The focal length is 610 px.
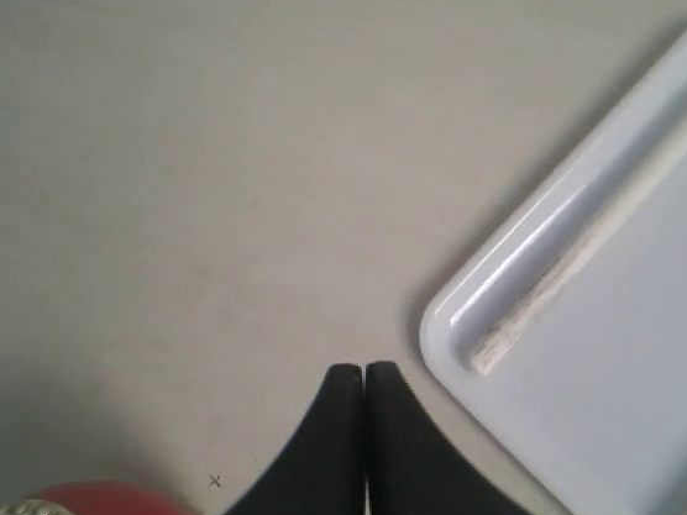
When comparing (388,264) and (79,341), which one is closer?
(388,264)

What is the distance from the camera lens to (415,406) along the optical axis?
0.098 metres

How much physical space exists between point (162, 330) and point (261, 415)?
98mm

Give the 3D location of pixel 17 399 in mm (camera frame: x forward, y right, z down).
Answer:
(442, -230, 100)

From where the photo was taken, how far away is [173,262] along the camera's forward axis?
431 millimetres

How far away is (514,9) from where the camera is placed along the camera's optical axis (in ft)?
1.304

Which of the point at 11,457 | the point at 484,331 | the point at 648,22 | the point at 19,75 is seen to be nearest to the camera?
the point at 484,331

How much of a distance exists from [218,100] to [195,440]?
24.9 cm

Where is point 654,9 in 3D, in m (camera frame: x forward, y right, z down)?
(0.361, 0.186, -0.149)

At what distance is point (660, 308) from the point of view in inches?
12.06

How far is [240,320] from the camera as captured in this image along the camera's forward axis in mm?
396

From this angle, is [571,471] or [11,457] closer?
[571,471]

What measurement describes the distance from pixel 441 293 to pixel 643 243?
0.356 feet

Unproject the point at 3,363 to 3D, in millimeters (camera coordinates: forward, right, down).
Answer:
(458, -250, 78)

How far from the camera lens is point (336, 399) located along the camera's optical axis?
0.101m

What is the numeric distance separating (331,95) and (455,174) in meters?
0.115

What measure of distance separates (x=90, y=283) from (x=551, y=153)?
1.089 feet

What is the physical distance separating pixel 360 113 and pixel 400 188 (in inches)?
2.69

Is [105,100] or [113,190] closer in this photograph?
[113,190]

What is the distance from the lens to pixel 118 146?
49.0cm

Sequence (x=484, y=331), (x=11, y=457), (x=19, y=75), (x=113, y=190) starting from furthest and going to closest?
(x=19, y=75)
(x=113, y=190)
(x=11, y=457)
(x=484, y=331)

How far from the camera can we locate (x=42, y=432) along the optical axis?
0.424 metres

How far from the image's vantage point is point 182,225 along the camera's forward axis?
0.440 metres
